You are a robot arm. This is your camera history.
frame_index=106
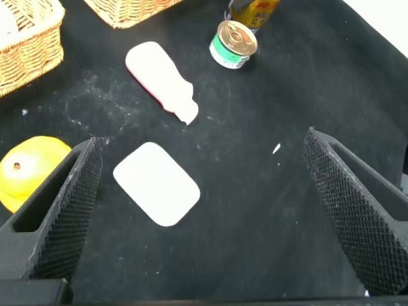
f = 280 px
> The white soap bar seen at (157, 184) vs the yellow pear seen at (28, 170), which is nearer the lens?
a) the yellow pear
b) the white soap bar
a) the yellow pear
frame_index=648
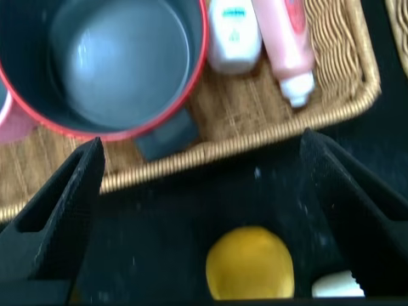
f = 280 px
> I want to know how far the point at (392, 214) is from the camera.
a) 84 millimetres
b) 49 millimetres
a) 84 millimetres
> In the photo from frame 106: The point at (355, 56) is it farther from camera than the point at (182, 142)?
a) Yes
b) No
a) Yes
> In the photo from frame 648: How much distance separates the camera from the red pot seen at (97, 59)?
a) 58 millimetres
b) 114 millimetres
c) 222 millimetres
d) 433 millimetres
c) 222 millimetres
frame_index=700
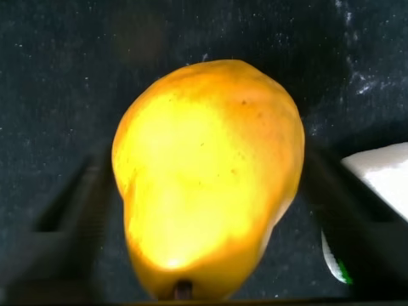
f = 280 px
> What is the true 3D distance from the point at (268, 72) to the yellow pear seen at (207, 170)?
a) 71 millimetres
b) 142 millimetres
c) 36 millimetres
a) 71 millimetres
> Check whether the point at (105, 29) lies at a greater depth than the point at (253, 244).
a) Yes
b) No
a) Yes
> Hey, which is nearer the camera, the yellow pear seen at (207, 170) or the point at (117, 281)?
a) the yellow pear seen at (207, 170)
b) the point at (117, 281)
a) the yellow pear seen at (207, 170)
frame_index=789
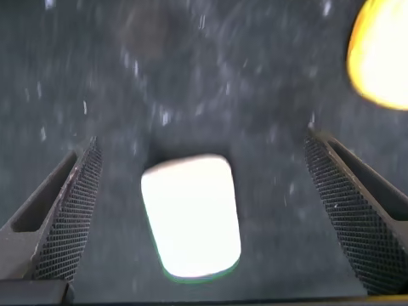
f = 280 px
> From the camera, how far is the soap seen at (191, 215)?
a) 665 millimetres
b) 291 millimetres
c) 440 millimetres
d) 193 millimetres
d) 193 millimetres
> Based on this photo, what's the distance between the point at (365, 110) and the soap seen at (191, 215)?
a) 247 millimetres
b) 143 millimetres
b) 143 millimetres
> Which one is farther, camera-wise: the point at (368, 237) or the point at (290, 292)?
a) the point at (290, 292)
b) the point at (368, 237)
a) the point at (290, 292)
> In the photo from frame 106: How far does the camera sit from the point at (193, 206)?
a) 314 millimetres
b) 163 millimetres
a) 314 millimetres
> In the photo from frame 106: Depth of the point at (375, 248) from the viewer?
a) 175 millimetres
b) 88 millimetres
b) 88 millimetres
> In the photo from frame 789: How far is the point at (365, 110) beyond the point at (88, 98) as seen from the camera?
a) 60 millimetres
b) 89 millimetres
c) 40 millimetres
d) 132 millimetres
c) 40 millimetres
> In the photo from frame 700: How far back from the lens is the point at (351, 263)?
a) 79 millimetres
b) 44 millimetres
a) 79 millimetres
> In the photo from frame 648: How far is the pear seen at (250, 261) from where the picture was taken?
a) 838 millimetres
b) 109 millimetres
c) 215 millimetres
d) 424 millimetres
c) 215 millimetres
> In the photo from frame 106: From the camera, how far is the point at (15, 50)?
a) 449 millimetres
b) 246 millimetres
b) 246 millimetres
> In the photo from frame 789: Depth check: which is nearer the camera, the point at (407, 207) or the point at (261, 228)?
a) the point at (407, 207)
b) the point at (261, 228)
a) the point at (407, 207)
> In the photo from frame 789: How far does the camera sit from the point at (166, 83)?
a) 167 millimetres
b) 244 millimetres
a) 167 millimetres
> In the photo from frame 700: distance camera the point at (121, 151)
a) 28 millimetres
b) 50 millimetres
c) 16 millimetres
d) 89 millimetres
d) 89 millimetres
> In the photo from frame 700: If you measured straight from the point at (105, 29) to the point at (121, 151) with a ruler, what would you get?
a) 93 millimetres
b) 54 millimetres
b) 54 millimetres
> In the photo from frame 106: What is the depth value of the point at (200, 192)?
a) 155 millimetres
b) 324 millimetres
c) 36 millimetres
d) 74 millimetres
b) 324 millimetres
